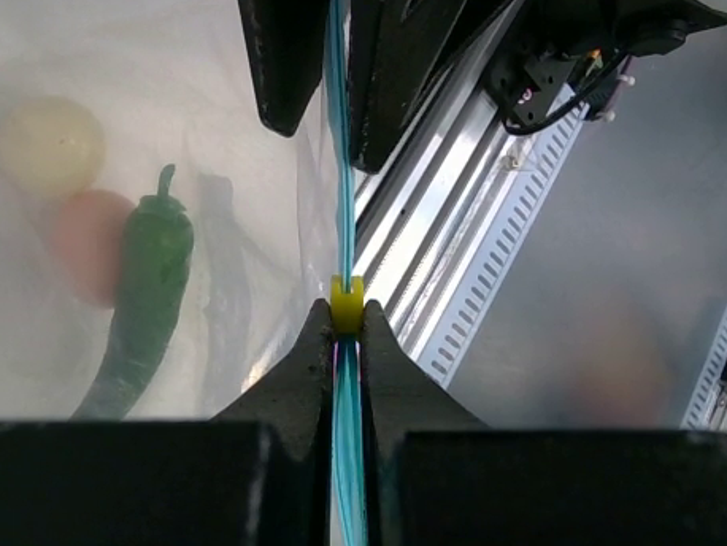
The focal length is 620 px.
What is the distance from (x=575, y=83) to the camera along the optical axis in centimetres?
53.0

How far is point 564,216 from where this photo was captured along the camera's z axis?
1.792ft

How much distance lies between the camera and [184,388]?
0.375 m

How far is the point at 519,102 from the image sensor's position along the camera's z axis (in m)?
0.488

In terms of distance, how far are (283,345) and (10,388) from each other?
0.517 feet

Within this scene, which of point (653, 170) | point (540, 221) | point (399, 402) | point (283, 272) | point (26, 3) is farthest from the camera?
point (653, 170)

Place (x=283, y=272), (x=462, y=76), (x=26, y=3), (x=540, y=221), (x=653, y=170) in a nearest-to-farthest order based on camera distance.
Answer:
(x=26, y=3) < (x=283, y=272) < (x=462, y=76) < (x=540, y=221) < (x=653, y=170)

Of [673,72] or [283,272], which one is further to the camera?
[673,72]

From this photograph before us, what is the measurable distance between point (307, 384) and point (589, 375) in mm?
545

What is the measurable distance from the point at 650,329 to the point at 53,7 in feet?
1.939

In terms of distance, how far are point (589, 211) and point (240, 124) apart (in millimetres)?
342

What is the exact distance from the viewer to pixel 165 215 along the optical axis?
1.172 feet

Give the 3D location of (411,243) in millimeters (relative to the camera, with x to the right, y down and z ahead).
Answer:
(35, -22, 456)

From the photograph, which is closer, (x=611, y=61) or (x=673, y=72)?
(x=611, y=61)

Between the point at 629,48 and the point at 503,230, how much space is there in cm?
16.4

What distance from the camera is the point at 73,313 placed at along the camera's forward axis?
0.336 metres

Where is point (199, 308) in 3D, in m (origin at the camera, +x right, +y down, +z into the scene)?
(-0.099, 0.021, 0.375)

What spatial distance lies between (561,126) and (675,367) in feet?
1.018

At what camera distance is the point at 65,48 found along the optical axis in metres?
0.318

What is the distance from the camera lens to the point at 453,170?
0.472 metres

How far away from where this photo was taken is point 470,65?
472mm

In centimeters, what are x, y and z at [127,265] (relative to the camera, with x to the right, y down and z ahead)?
(-13.4, -0.4, 34.9)

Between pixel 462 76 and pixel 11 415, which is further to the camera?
pixel 462 76
